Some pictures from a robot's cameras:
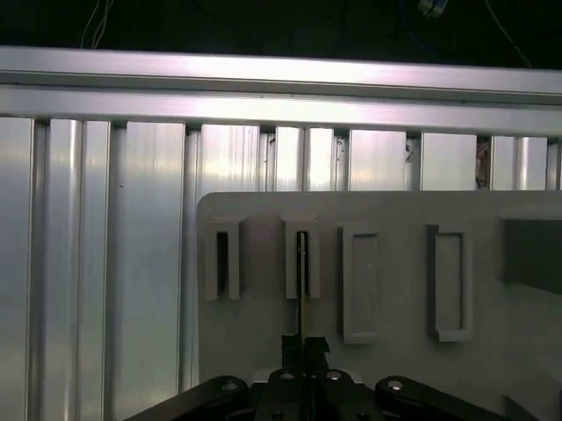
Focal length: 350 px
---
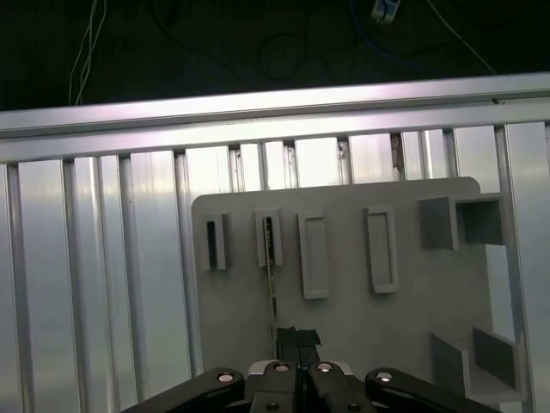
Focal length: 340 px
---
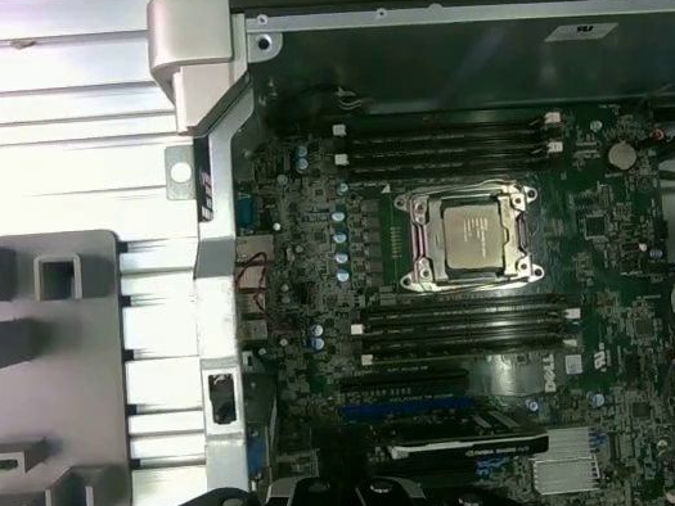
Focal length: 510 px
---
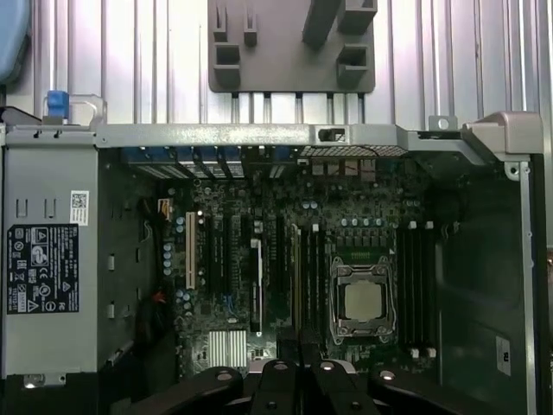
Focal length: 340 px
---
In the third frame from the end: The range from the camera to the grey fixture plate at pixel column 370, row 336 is 23.8 cm.
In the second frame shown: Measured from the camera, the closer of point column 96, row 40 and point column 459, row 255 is point column 459, row 255.
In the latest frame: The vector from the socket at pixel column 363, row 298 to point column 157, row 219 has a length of 24.5 cm.
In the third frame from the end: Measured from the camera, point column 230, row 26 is 108.1 cm away.
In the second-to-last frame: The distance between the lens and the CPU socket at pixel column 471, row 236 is 36.0 cm.
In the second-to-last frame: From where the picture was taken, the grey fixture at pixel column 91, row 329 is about 35.5 cm away.
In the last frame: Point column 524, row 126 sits 26.7 cm from the camera.
